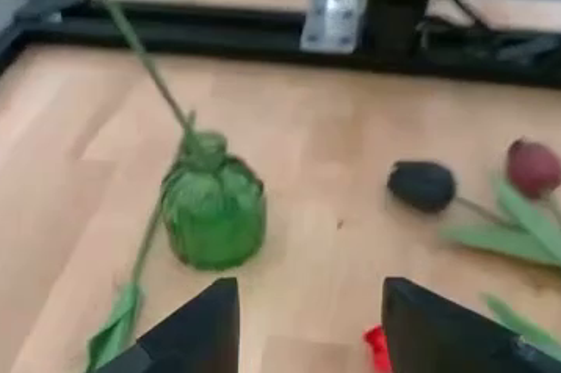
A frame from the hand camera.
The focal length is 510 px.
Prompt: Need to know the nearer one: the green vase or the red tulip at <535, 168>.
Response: the green vase

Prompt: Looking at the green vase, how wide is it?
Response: around 6.5 centimetres

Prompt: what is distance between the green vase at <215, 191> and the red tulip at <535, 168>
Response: around 22.7 centimetres

